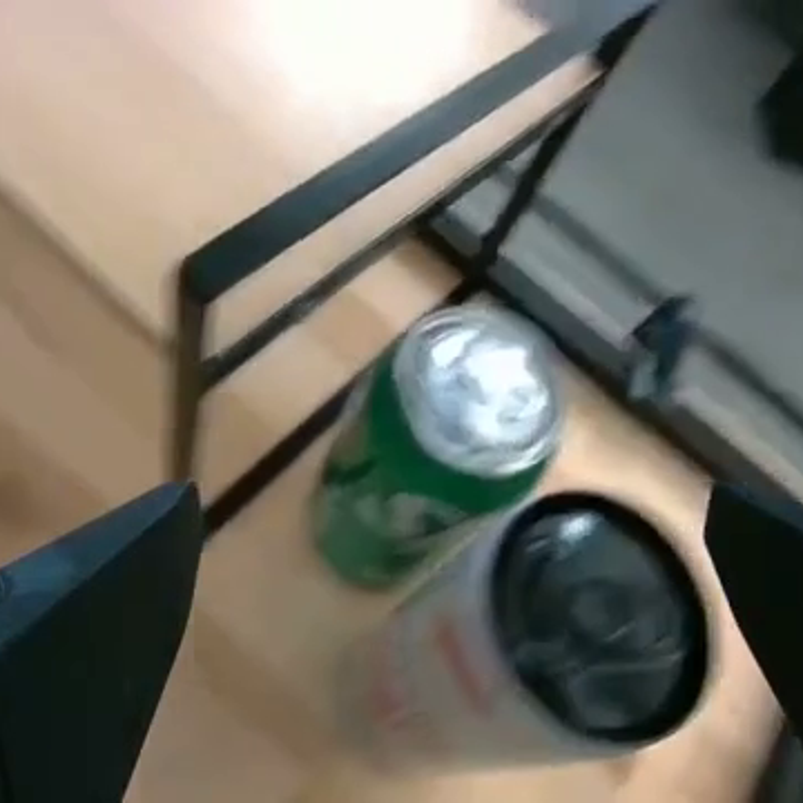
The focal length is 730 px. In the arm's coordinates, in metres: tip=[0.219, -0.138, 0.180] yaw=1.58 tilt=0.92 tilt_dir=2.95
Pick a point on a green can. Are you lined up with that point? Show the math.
Green can: pixel (431, 447)
Spot straight below the gripper: (300, 700)
Offset right in the image ≈ 0.015 m
Offset up in the image ≈ 0.050 m
Image right, in the arm's axes = (cos(yaw), sin(yaw)) = (cos(1.58), sin(1.58)) = (-0.009, 1.000)
Image up, in the arm's axes = (-sin(yaw), cos(yaw)) = (-1.000, -0.009)
Move = offset right × image right + offset up × image up = 0.015 × (-0.009, 1.000) + 0.050 × (-1.000, -0.009) = (-0.050, 0.015) m
Goal = tip + move = (0.219, -0.138) + (-0.050, 0.015) = (0.169, -0.123) m
Distance to move = √((-0.050)² + 0.015²) = 0.052 m
Lined up (within 0.02 m)? 0.052 ≥ 0.02, so no
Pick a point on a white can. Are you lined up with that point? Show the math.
White can: pixel (554, 614)
Spot straight below the gripper: (300, 700)
Offset right in the image ≈ 0.031 m
Offset up in the image ≈ -0.002 m
Image right, in the arm's axes = (cos(yaw), sin(yaw)) = (cos(1.58), sin(1.58)) = (-0.009, 1.000)
Image up, in the arm's axes = (-sin(yaw), cos(yaw)) = (-1.000, -0.009)
Move = offset right × image right + offset up × image up = 0.031 × (-0.009, 1.000) + (-0.002) × (-1.000, -0.009) = (0.002, 0.031) m
Goal = tip + move = (0.219, -0.138) + (0.002, 0.031) = (0.221, -0.107) m
Distance to move = √(0.002² + 0.031²) = 0.031 m
Lined up (within 0.02 m)? 0.031 ≥ 0.02, so no
